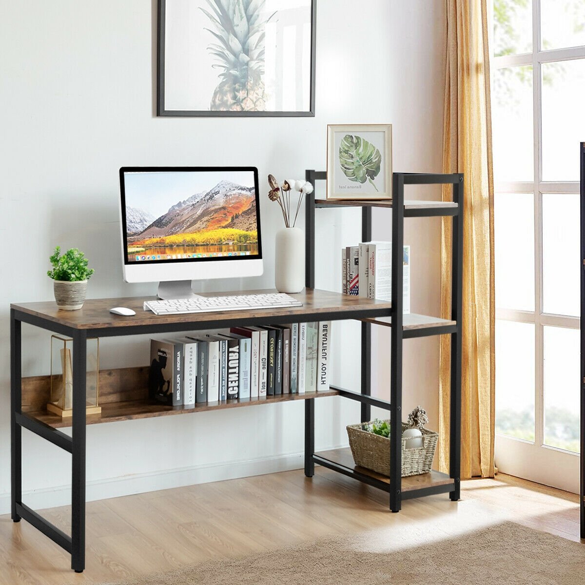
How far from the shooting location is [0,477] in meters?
2.99

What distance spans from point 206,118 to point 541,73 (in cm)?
133

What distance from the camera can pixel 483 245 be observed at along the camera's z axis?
141 inches

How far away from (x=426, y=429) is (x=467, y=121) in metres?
1.26

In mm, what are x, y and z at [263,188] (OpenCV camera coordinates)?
(-111, -405, 3434)

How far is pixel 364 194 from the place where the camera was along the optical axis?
3.26 m

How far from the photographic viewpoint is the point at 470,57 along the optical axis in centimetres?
358

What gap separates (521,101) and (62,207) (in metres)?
1.86

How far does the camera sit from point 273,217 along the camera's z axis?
3457 mm

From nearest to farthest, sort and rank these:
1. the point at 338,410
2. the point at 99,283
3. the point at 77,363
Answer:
the point at 77,363, the point at 99,283, the point at 338,410

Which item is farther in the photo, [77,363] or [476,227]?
[476,227]

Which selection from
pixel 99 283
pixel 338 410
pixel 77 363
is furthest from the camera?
pixel 338 410

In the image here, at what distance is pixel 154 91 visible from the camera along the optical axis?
3.18 metres

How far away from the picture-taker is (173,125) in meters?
3.23

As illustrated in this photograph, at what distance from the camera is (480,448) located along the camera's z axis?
3.63 meters

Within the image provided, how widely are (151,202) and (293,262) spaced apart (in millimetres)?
568

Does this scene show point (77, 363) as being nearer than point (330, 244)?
Yes

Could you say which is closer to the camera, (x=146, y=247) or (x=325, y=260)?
(x=146, y=247)

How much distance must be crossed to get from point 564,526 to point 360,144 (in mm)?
1527

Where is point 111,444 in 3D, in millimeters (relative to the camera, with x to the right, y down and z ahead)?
(-656, 550, 3199)

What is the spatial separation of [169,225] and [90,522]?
103 cm

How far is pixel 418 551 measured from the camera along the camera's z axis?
107 inches

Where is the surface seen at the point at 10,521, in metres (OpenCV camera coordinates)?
(-0.94, 0.76, 2.94)
